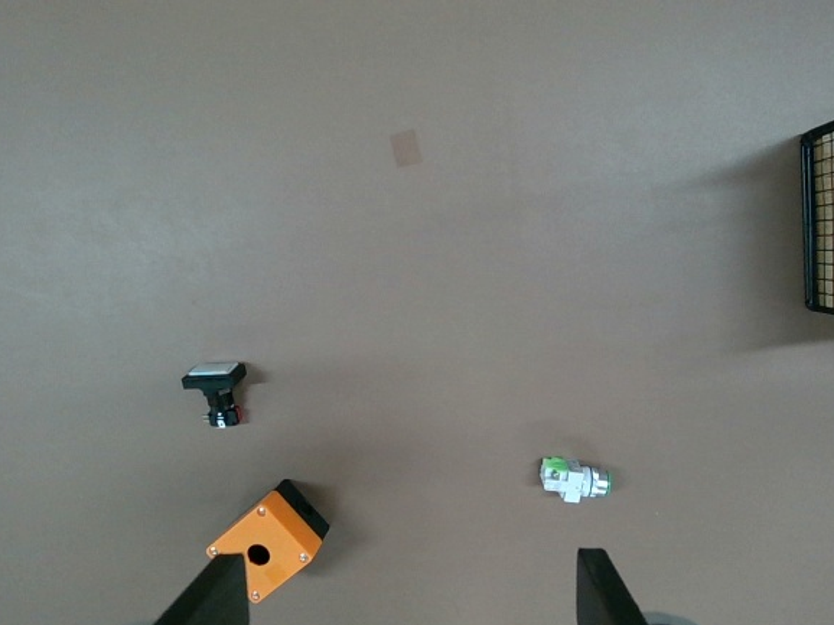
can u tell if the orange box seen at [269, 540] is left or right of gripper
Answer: left
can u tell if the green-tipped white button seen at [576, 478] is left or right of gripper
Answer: right
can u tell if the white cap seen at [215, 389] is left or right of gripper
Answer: left
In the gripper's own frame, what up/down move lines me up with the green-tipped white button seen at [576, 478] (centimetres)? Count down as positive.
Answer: 8.6
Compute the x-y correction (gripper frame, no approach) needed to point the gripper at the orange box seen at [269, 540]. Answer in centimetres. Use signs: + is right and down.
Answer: (-15.8, 14.2)
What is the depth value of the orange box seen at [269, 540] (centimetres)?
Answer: 51.6
